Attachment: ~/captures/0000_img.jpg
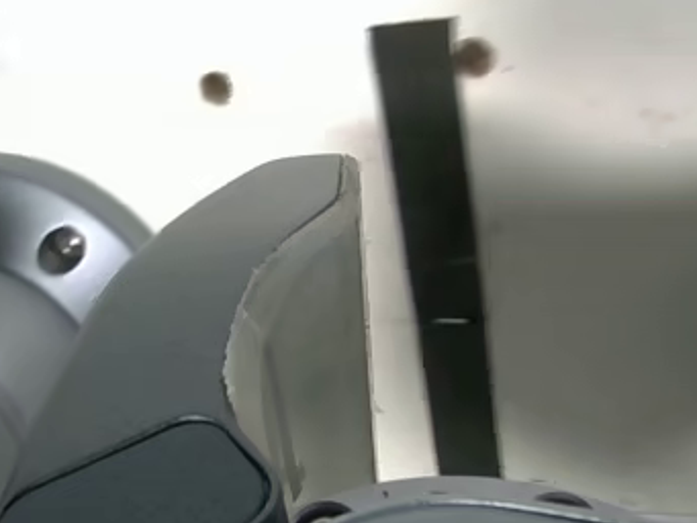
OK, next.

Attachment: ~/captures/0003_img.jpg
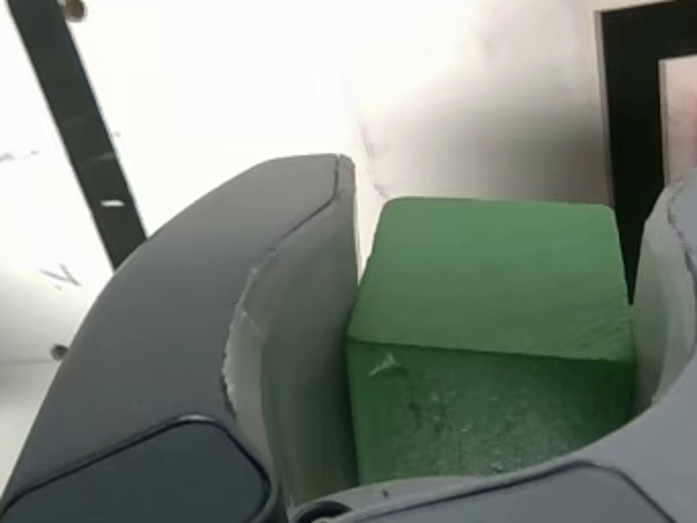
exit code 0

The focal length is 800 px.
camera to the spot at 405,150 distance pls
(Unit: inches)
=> 10.7 in
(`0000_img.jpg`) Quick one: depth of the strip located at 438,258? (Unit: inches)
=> 8.2 in
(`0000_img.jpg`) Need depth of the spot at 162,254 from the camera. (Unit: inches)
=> 3.8 in
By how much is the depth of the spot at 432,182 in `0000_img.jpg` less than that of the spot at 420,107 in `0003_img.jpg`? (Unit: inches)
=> 2.5 in
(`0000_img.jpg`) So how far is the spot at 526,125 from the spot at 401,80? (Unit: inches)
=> 1.2 in
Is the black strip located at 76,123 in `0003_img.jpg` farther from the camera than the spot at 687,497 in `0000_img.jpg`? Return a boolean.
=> true
